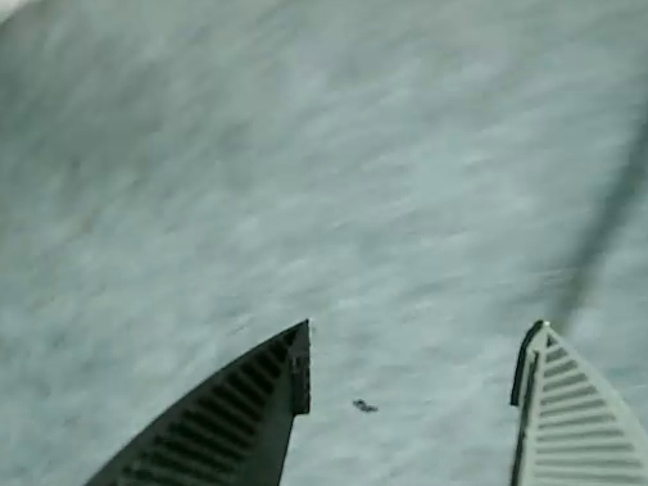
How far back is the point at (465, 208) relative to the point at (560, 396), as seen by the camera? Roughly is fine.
about 0.09 metres

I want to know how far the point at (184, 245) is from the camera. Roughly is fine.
about 0.20 metres

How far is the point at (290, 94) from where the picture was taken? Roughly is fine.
about 0.19 metres

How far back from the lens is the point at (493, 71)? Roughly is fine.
about 0.18 metres

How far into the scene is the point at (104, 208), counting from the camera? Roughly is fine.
about 0.20 metres

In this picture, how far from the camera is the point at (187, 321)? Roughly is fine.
about 0.21 metres

